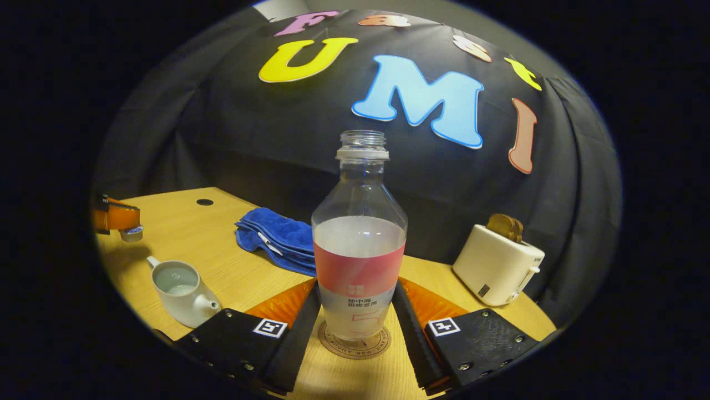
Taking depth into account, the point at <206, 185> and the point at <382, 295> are 69 centimeters apart.
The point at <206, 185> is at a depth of 47 centimeters.
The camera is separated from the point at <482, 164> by 36 centimeters.
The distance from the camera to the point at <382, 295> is 10 centimeters.
